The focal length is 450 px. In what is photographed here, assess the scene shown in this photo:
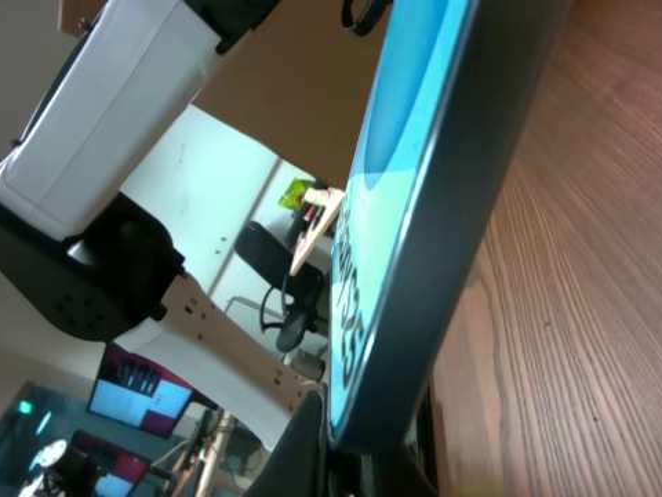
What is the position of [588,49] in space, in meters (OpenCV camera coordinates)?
(0.336, -0.260, 0.568)

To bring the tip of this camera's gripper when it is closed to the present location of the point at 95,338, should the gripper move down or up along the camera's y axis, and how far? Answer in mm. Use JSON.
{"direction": "down", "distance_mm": 32}

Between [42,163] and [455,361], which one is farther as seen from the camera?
[455,361]

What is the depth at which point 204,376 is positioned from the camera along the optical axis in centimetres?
37.4

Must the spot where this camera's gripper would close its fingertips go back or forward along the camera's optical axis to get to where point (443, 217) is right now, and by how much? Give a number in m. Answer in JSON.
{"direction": "back", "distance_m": 0.047}

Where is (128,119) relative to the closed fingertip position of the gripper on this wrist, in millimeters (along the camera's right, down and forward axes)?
(-117, -108, 161)

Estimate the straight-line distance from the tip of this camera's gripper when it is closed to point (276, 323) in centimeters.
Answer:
331.3

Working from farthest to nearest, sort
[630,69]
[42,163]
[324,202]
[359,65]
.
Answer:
[324,202]
[359,65]
[630,69]
[42,163]

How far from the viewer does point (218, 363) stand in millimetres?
369

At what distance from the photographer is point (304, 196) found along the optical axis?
2790mm

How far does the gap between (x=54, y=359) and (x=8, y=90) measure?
2.140 meters

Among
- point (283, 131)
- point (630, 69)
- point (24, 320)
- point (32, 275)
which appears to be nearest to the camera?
point (32, 275)

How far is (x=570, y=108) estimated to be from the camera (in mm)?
546

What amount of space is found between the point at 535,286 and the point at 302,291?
2.567 meters

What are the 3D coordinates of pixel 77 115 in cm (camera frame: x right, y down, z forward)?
(-14.2, -7.5, 25.3)

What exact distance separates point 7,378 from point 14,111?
7.447ft

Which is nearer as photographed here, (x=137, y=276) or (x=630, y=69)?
(x=137, y=276)

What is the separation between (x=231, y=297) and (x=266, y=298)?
0.293m

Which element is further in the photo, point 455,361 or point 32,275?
point 455,361

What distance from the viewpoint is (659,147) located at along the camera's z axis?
0.391 meters

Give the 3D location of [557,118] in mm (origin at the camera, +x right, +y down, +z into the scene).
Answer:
(292, -168, 563)

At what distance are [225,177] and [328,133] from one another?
7.532 feet

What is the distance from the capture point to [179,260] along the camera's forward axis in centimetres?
37.3

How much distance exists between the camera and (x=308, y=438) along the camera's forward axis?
0.071 meters

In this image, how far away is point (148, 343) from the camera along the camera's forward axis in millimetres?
351

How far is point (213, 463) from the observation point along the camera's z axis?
5.593ft

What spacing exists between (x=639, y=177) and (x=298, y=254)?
2.106 meters
